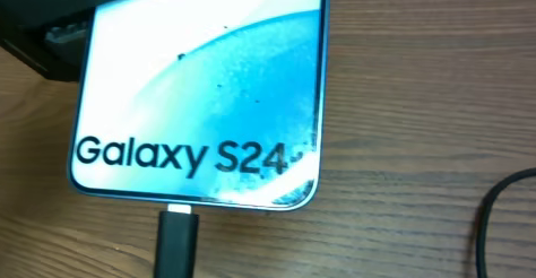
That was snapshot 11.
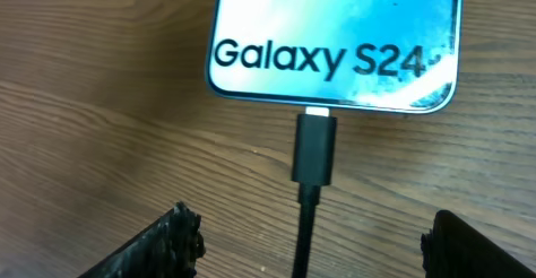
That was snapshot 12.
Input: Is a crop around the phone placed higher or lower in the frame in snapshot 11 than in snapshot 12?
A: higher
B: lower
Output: B: lower
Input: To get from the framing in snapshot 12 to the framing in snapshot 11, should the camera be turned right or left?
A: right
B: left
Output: A: right
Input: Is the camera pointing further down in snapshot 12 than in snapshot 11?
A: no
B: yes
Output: B: yes
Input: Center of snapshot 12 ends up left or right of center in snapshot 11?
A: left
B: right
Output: A: left
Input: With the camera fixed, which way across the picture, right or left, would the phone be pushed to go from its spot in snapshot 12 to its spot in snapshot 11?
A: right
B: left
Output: B: left
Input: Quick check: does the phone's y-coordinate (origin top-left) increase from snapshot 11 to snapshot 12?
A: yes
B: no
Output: B: no
